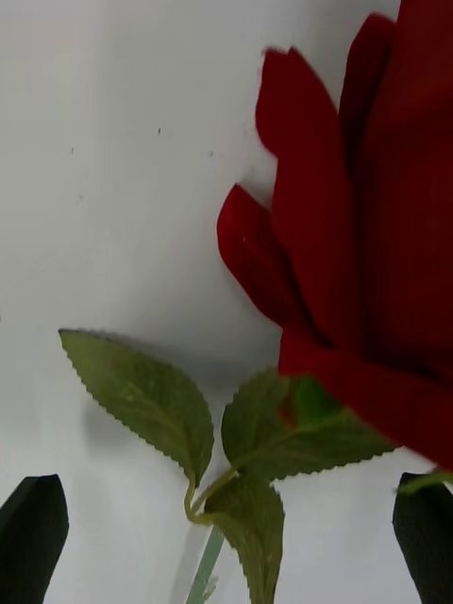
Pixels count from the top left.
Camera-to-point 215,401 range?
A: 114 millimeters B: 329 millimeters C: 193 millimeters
A
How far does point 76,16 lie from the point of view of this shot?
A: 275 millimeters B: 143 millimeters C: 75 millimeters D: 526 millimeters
C
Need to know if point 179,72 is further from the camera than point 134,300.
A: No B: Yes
A
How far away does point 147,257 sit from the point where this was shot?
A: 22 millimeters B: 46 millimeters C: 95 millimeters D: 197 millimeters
C
